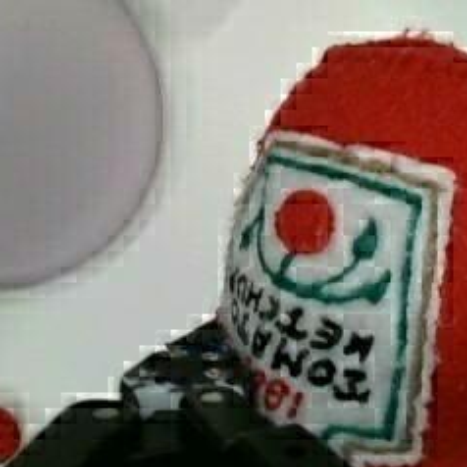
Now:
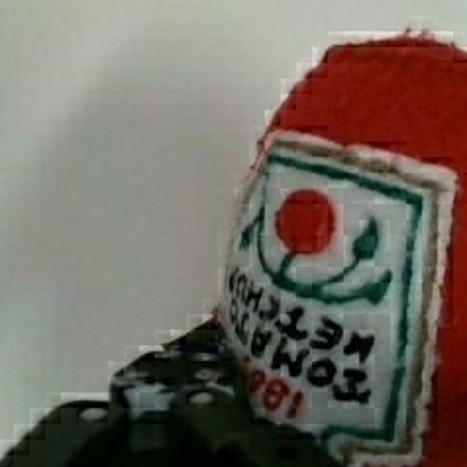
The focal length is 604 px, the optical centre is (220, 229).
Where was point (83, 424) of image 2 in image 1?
on the gripper
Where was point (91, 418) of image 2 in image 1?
on the gripper
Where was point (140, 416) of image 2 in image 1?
on the gripper
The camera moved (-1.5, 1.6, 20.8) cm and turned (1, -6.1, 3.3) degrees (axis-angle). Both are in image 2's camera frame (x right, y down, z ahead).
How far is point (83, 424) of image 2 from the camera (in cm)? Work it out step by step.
In image 1: it moves with the camera, so can't triangulate
Estimated depth ≈ 9.8 cm
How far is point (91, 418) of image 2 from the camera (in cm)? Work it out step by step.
In image 1: it moves with the camera, so can't triangulate
Estimated depth ≈ 9.9 cm
